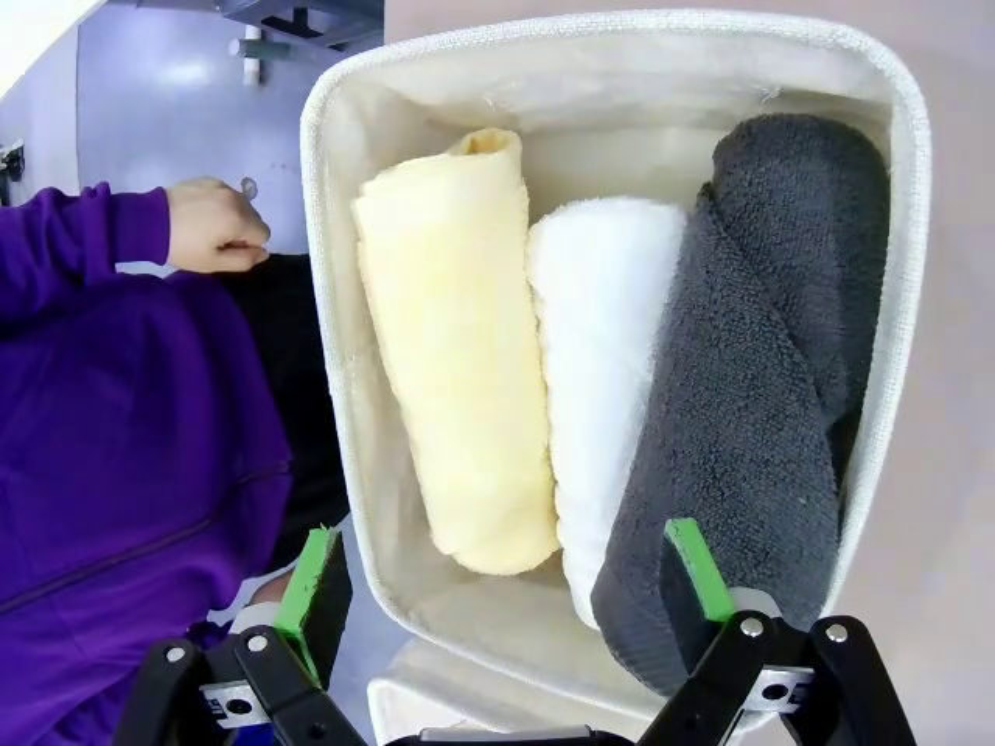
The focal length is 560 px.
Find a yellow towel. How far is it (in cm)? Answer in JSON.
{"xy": [440, 218], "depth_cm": 21.1}
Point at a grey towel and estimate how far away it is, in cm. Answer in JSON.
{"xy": [765, 342], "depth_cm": 15.9}
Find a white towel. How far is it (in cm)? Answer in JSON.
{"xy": [602, 255], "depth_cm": 22.0}
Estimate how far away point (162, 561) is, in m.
0.411
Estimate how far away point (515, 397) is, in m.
0.256
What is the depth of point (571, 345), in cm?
22.9
